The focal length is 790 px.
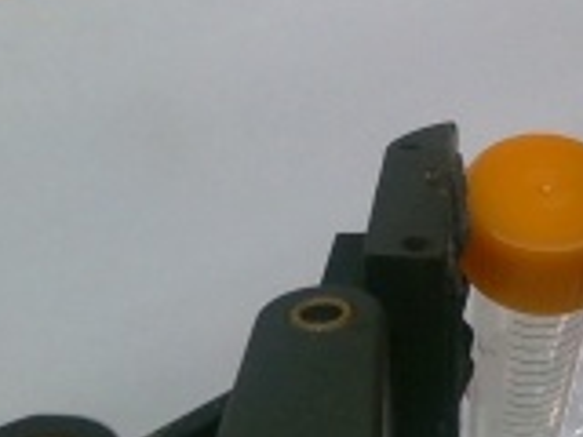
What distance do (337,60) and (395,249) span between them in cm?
26.5

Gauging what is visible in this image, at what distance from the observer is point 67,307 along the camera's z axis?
26.8 centimetres

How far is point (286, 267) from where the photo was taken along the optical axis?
0.265 meters

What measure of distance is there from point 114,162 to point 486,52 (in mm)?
153

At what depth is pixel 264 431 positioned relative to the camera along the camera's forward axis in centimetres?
6.1

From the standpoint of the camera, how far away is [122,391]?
244mm

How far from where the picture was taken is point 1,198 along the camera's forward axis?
0.306 metres

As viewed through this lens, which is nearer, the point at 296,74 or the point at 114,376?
the point at 114,376

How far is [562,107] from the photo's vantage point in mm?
296

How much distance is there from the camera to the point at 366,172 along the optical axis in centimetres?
28.8

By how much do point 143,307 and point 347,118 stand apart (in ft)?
0.344

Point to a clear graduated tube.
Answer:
[548, 220]

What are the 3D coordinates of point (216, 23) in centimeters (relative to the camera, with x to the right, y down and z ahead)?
(-3.2, -8.7, 36.3)

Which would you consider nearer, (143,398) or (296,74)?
(143,398)

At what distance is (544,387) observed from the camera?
0.106 metres

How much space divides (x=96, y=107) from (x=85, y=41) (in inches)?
1.81

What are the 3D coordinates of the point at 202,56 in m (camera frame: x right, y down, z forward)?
(-0.036, -0.069, 0.348)

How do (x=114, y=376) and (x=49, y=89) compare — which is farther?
(x=49, y=89)
